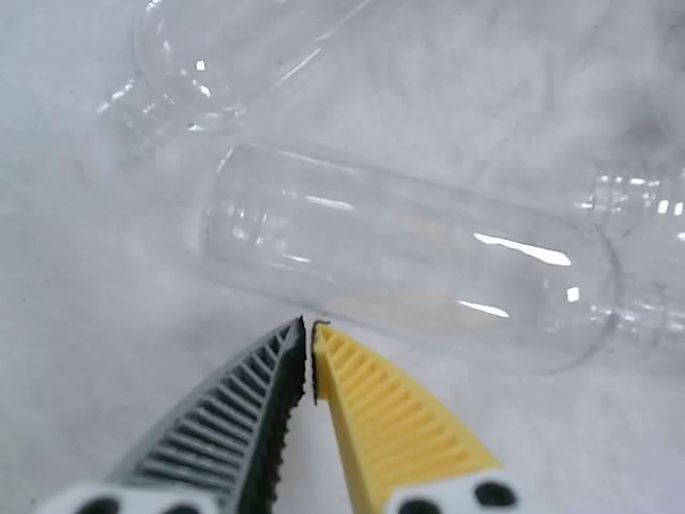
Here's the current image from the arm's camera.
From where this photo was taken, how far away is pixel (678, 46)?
About 163 mm
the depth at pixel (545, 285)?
About 152 mm
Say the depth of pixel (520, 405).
About 150 mm
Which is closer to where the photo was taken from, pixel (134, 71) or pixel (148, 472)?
Pixel (148, 472)
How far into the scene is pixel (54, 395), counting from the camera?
About 166 mm
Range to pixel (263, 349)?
About 117 mm
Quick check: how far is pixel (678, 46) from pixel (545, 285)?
About 96 mm
